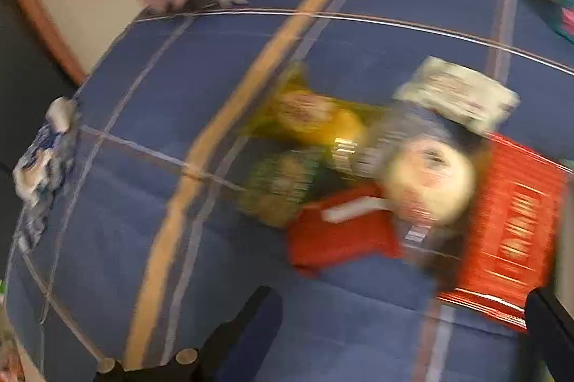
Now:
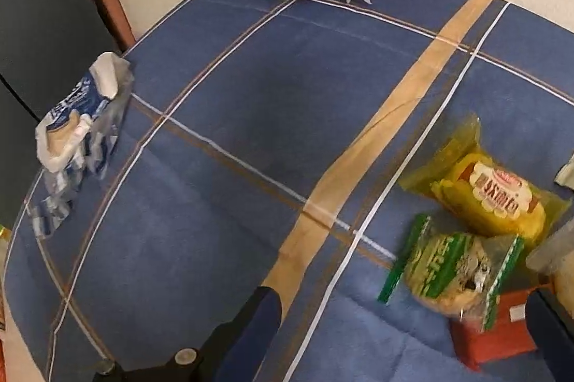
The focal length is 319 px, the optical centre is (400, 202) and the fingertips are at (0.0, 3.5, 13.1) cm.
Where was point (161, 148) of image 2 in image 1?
[101, 157]
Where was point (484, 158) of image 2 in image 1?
[300, 92]
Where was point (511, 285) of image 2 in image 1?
[321, 189]
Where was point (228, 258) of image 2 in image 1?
[139, 222]
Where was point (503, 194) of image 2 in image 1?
[298, 111]
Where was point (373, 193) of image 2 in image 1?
[230, 146]
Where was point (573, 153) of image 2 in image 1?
[416, 70]
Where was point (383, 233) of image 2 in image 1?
[238, 174]
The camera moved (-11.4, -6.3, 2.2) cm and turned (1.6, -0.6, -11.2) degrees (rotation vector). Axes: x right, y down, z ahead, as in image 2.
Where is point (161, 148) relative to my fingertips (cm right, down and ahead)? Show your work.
Same point in image 1: (101, 157)
Lens distortion: too large to triangulate
Depth by eye ~ 23.0 cm
Right of the camera ~ -22.0 cm
Down from the camera ~ -5.0 cm
From the fingertips = (right, down, depth) - fingertips = (-22.0, -5.0, 23.0) - (0.0, 3.5, 13.1) = (-22.0, -8.5, 9.9) cm
Between the fingers? no
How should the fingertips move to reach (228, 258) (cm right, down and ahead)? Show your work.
Same point in image 1: (139, 222)
Lens distortion: too large to triangulate
Depth by eye ~ 19.9 cm
Right of the camera ~ -12.2 cm
Down from the camera ~ 4.0 cm
From the fingertips = (right, down, depth) - fingertips = (-12.2, 4.0, 19.9) - (0.0, 3.5, 13.1) = (-12.2, 0.5, 6.8) cm
Between the fingers? no
